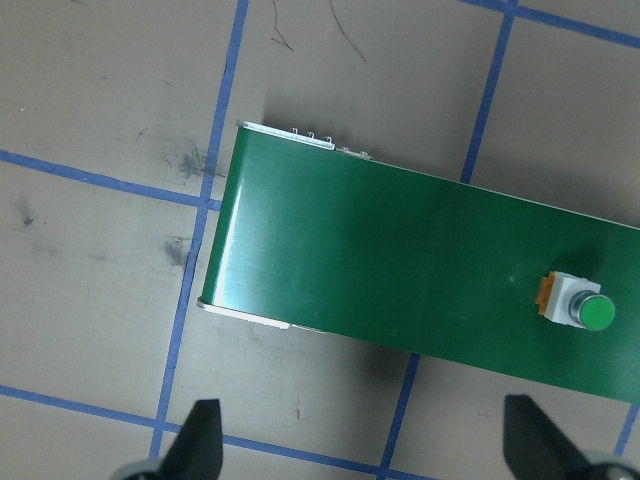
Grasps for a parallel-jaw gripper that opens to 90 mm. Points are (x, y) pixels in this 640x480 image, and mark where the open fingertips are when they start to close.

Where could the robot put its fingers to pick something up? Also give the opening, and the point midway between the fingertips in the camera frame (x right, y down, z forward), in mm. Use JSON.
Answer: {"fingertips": [[565, 345], [575, 249]], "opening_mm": 81, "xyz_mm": [202, 50, 381]}

